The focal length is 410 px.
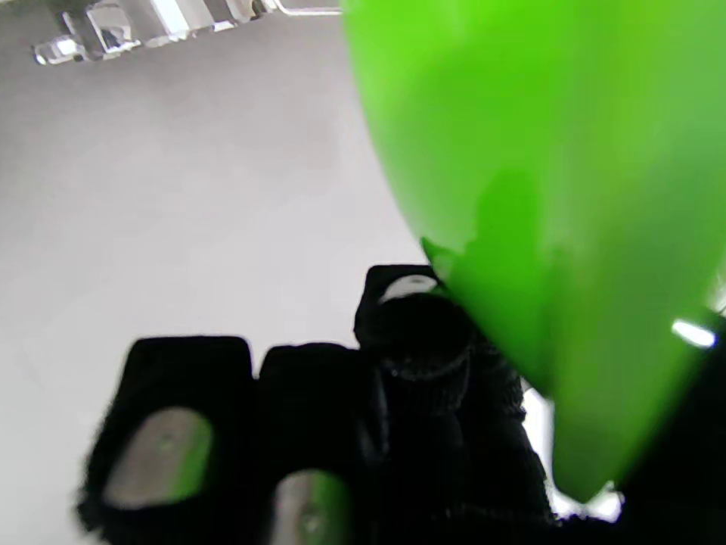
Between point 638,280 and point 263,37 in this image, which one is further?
point 263,37

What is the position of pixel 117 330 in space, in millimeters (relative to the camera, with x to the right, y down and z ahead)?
(-168, 40, 283)

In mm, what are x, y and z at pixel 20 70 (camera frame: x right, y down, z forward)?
(-224, -131, 266)

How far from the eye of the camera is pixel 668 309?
0.197 ft

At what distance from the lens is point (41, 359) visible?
0.883 feet

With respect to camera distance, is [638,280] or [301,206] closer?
[638,280]

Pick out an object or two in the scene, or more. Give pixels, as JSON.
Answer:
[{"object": "bowl", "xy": [553, 188]}]

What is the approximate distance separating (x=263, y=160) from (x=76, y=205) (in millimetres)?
129

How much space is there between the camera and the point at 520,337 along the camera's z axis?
2.92 inches

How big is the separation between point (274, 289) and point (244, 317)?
0.030 meters

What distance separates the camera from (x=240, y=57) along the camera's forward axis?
0.996ft

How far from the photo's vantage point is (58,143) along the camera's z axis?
0.894ft

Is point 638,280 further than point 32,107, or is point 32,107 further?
point 32,107

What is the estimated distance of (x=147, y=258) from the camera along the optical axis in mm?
288

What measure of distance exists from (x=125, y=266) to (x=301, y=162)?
0.474 ft

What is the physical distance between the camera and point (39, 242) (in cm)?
26.9

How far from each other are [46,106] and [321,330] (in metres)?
0.242

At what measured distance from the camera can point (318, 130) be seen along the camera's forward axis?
1.047 feet
